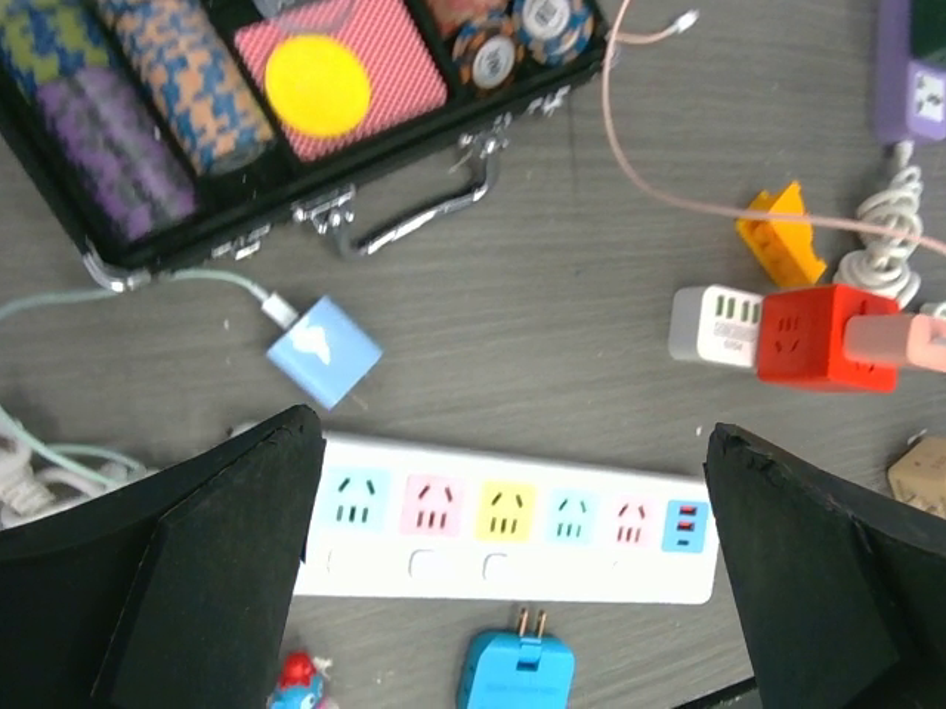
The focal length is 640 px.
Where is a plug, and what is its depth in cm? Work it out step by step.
Pixel: (518, 665)
Edge pixels: (466, 658), (574, 658)
Size in pixels = 574 - 466 = 108 px
True size ~ 6.7 cm
Depth = focal length * true size / size in pixels = 640 * 6.7 / 108 = 39.7 cm
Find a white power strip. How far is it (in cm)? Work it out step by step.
Pixel: (444, 523)
Edge pixels: (504, 599), (511, 457)
Size in pixels = sqrt((511 - 504)**2 + (599 - 457)**2) = 142 px
True size ~ 8.0 cm
Depth = focal length * true size / size in pixels = 640 * 8.0 / 142 = 36.1 cm
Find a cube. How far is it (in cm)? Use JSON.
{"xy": [945, 479], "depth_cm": 48.2}
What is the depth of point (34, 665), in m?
0.06
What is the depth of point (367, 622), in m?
0.35
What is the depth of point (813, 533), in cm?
9.5
